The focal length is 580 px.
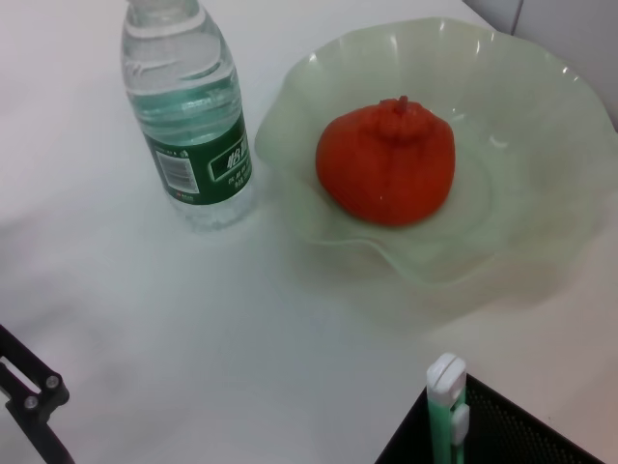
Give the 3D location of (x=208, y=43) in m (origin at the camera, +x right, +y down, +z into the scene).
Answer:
(-0.054, -0.095, 0.295)

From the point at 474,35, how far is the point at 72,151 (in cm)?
30.1

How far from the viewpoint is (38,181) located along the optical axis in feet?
1.370

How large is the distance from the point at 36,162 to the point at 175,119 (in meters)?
0.173

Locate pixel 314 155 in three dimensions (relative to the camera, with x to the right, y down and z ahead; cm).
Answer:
(-0.1, -5.1, 38.2)

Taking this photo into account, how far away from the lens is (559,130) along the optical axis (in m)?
0.389

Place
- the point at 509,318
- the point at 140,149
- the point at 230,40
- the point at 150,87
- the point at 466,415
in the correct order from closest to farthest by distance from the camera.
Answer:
the point at 466,415 < the point at 150,87 < the point at 509,318 < the point at 140,149 < the point at 230,40

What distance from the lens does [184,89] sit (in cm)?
30.1

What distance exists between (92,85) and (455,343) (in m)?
0.345

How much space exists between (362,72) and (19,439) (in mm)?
311

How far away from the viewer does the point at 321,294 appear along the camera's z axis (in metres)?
0.360

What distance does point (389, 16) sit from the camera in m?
0.516

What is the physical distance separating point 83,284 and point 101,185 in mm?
81

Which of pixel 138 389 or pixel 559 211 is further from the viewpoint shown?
pixel 559 211

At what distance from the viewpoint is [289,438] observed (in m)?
0.312

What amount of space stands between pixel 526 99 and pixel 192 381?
0.285 metres

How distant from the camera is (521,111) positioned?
40.4 cm

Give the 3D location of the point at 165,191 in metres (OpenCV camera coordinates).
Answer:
(-0.096, -0.027, 0.374)

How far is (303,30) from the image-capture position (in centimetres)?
50.8

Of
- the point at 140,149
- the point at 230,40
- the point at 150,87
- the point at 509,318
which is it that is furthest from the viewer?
the point at 230,40

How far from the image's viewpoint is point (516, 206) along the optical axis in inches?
15.20

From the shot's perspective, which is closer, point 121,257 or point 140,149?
point 121,257

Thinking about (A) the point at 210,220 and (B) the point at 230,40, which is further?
(B) the point at 230,40
